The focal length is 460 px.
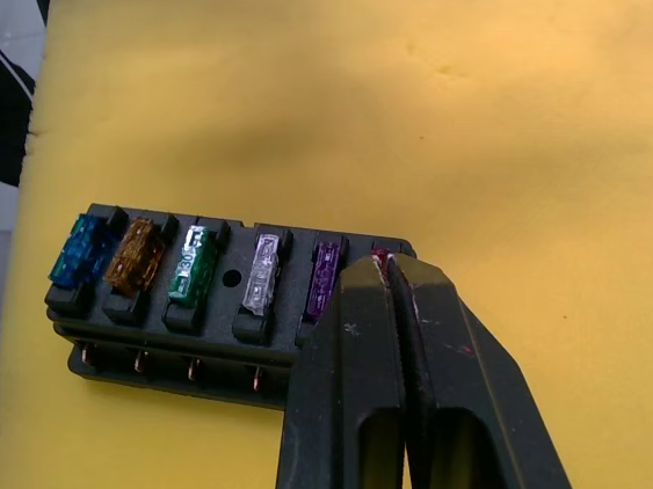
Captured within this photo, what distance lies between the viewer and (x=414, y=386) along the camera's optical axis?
62 mm

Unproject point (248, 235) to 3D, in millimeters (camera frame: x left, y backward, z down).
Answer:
(21, -122, -2)

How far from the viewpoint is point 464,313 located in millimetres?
72

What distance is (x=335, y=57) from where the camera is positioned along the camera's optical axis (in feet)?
0.602

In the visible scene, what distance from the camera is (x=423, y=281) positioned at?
0.268 ft

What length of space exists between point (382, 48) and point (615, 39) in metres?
0.099

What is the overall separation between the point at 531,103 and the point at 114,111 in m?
0.161

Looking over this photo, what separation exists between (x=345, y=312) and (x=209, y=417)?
7.2 cm

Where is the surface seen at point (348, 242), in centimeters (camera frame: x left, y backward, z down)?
(-0.6, -11.8, -0.1)

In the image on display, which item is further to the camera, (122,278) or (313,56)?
(313,56)

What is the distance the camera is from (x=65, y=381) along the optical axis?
0.131 meters

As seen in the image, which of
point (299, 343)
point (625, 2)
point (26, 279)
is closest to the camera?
point (299, 343)

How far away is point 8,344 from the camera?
0.137 meters

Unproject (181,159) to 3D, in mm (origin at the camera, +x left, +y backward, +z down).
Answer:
(52, -163, -31)

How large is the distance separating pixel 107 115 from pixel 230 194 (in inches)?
2.57

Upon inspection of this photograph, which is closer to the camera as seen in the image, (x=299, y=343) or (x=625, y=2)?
(x=299, y=343)

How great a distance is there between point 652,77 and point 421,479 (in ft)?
0.616

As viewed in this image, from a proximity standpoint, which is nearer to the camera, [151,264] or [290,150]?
[151,264]

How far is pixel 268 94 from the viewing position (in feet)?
0.576

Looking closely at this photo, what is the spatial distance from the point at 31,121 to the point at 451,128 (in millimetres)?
161

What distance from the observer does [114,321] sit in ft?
0.369

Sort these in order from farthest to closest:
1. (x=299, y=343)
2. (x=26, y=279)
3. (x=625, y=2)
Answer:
(x=625, y=2), (x=26, y=279), (x=299, y=343)

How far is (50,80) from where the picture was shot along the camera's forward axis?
18.7 centimetres
